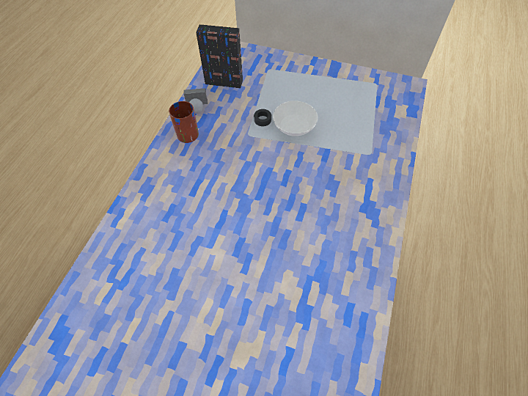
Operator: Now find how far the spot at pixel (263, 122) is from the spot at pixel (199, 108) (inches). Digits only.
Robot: 7.7
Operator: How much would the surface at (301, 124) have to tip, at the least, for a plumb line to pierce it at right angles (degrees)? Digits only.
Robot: 0
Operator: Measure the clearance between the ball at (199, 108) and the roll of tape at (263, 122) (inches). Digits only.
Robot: 6.1
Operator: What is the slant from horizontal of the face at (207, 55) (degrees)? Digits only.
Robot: 90
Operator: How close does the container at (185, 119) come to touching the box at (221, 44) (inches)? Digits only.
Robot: 7.1
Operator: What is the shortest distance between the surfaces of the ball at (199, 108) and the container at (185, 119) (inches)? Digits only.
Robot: 1.6
